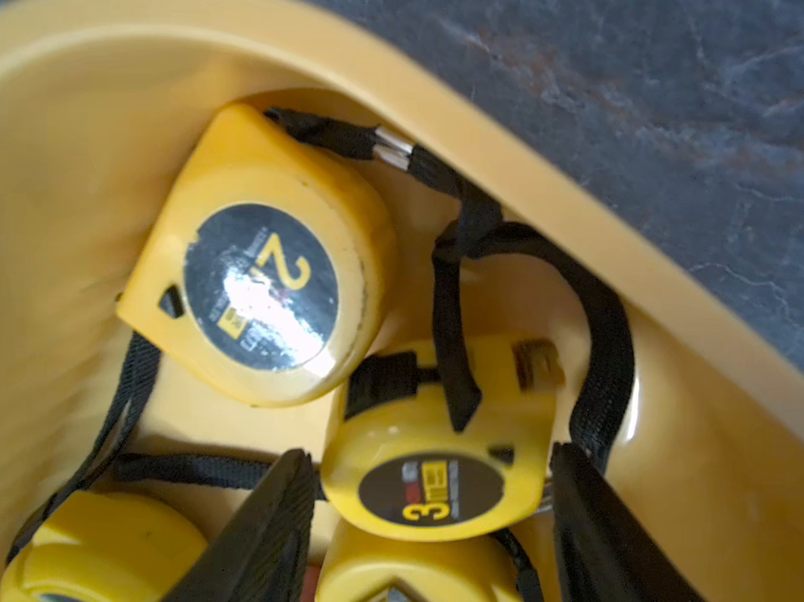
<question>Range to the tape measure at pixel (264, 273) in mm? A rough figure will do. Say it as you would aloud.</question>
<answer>ninety-one millimetres</answer>
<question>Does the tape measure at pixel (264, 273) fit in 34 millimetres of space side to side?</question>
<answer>no</answer>
